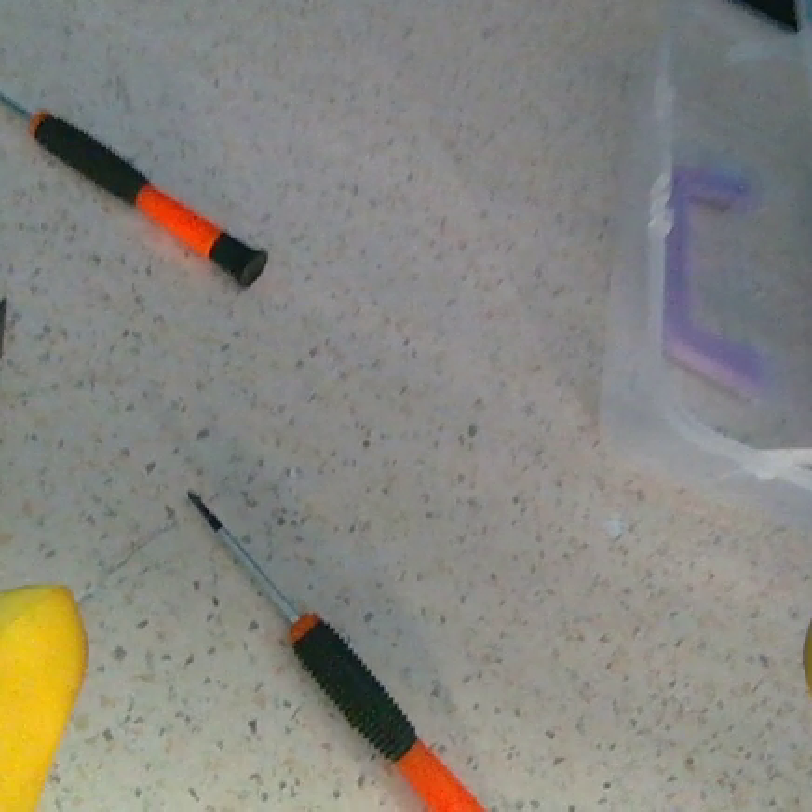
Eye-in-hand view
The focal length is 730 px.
For the orange-black screwdriver seen at column 69, row 142 to be deleted by the crop, which half of the frame should be trimmed off, right or left?
left
Would it be wrong to deny that the orange-black screwdriver seen at column 69, row 142 is to the left of the grey screwdriver shaft seen at column 228, row 537, from the camera's perspective?
yes
In top-left-origin pixel coordinates, would checking whether the y of the orange-black screwdriver seen at column 69, row 142 exceeds the y of the grey screwdriver shaft seen at column 228, row 537 return true?
no
Suppose someone pokes the grey screwdriver shaft seen at column 228, row 537 so it slides left in the picture; does it go toward the centre or away from the centre of the frame?
away from the centre
